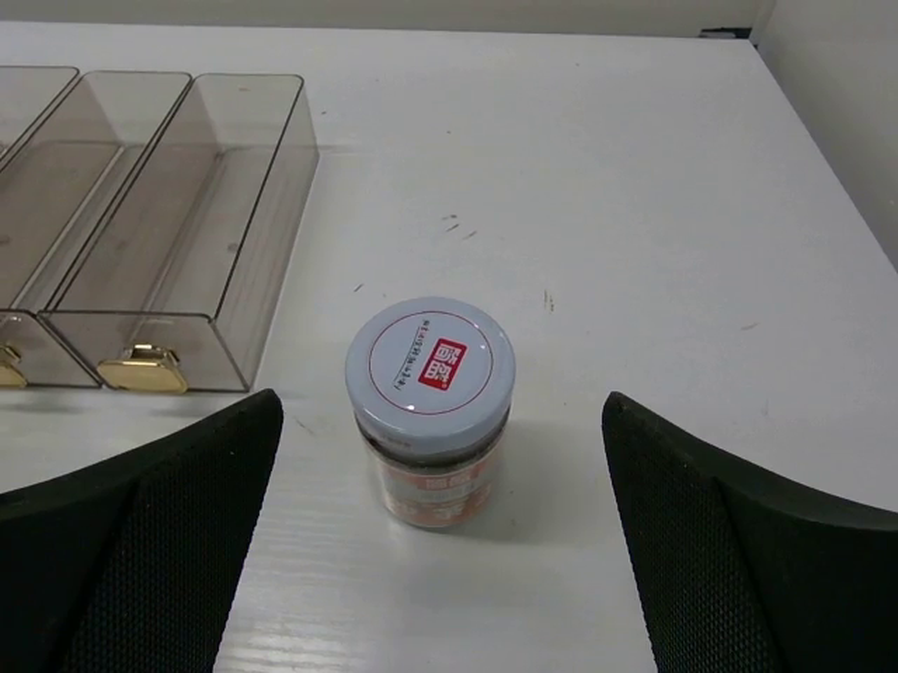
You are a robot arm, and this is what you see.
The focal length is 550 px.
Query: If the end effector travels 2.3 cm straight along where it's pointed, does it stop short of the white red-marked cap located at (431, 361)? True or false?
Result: true
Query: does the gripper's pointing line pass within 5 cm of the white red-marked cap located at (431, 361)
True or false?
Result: true
